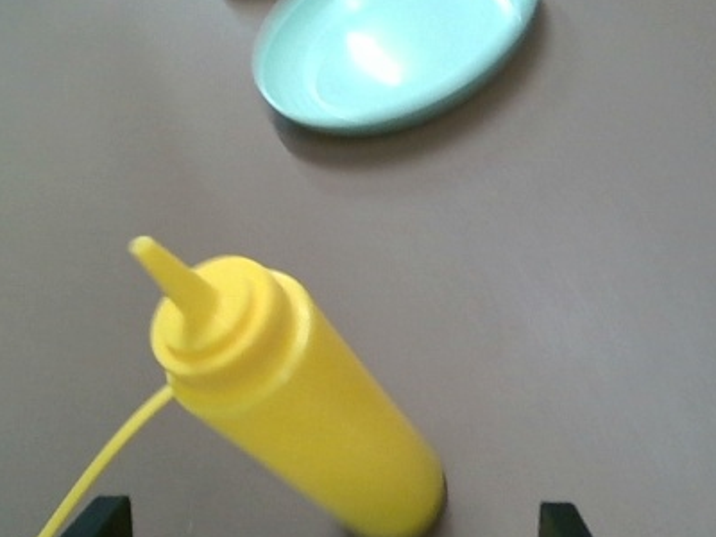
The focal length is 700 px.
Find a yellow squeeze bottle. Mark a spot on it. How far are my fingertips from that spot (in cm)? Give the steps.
Where the fingertips would meet: pixel (341, 516), depth ~ 16.4 cm
Yellow squeeze bottle: pixel (246, 346), depth ~ 17.5 cm
Forward = object depth - fingertip depth = 17.5 - 16.4 = 1.1 cm
Right of the fingertips ~ -2.5 cm
Down from the fingertips ~ -3.9 cm
Straight-line distance = sqrt(forward**2 + right**2 + down**2) = sqrt(1.1**2 + (-2.5)**2 + (-3.9)**2) = 4.8 cm
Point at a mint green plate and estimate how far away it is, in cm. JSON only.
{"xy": [405, 20], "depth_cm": 48.4}
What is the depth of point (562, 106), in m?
0.39
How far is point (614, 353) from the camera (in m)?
0.30
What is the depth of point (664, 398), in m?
0.28
